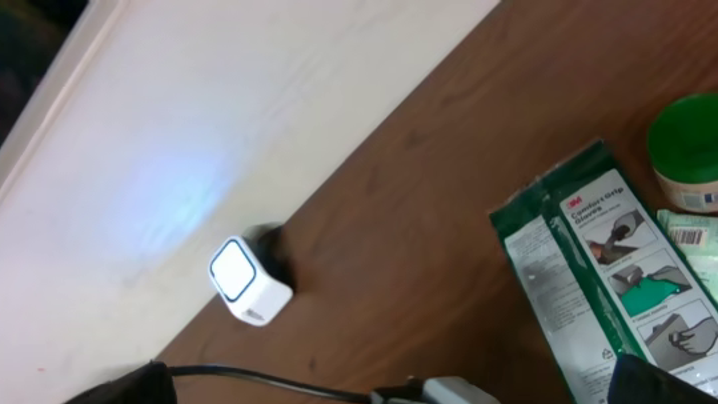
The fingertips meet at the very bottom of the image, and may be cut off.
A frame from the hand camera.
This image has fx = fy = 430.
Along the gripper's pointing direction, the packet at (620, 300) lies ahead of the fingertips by 241 mm.
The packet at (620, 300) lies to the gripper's right.
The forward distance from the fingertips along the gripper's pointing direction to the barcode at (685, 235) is 250 mm.
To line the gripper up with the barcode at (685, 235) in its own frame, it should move 246 mm to the right and 73 mm down.
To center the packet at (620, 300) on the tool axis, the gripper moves 200 mm to the right and 129 mm down.
